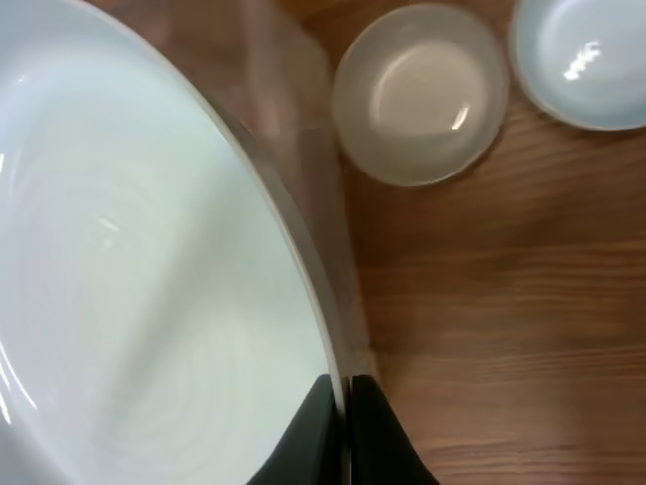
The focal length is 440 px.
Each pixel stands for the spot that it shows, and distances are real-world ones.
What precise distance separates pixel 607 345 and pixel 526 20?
0.796 ft

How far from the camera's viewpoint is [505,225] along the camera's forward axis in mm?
329

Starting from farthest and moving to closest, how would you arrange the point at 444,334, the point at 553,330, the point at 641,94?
the point at 444,334 > the point at 553,330 > the point at 641,94

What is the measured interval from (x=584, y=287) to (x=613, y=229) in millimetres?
46

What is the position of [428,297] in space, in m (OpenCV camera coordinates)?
(0.089, 0.046, 0.363)

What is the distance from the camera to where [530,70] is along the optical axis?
304 millimetres

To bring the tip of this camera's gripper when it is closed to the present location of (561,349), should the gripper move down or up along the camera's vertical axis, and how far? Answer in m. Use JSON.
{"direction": "down", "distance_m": 0.048}

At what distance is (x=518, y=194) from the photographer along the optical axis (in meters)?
0.321

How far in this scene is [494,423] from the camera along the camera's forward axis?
35.7 centimetres

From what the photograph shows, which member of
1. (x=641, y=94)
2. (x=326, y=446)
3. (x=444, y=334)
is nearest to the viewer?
(x=326, y=446)

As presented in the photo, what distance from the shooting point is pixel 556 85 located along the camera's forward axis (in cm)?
29.9

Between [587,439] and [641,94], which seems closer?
[641,94]

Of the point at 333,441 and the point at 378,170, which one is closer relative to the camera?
the point at 333,441

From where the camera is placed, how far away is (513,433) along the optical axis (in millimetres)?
352

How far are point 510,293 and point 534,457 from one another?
14.0cm

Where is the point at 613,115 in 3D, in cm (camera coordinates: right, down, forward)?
(19.9, -8.7, 28.8)

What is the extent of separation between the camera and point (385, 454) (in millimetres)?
60

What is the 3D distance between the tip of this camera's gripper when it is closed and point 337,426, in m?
0.017

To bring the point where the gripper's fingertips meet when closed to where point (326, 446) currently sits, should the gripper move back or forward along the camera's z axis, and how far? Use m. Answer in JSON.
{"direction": "back", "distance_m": 0.030}

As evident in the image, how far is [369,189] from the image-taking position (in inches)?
14.49

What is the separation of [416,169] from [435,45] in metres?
0.094

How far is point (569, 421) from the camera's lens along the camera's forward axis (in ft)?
1.092

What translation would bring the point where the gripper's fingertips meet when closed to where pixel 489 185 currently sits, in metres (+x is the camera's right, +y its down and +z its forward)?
(0.124, -0.078, 0.233)

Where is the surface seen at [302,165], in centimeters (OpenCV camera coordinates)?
(-1.8, -6.9, 38.8)

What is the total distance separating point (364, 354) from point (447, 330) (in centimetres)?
8.0

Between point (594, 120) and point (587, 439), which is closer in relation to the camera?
point (594, 120)

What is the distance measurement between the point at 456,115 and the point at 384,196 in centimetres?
8.5
